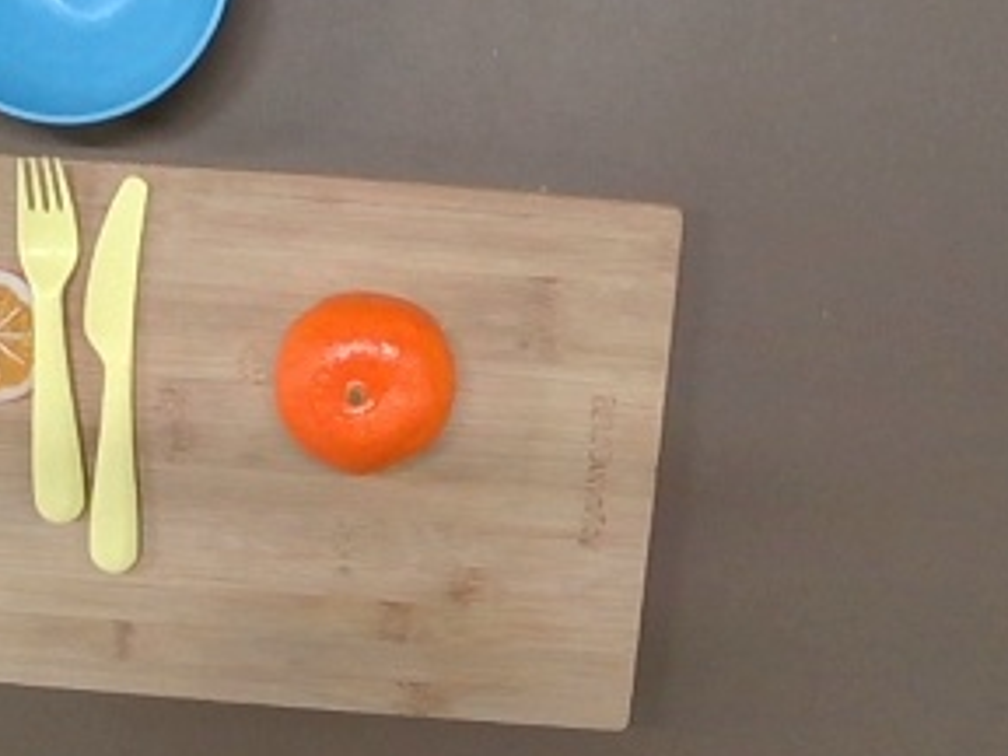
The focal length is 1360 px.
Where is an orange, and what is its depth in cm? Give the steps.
Pixel: (365, 362)
Edges: (365, 292), (365, 470)
Size in the image = 470 - 292 = 178 px
True size ~ 7.3 cm
Depth = focal length * true size / size in the image = 1360 * 7.3 / 178 = 55.8 cm
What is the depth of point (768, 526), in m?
0.612
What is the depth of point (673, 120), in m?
0.584
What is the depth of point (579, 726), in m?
0.620
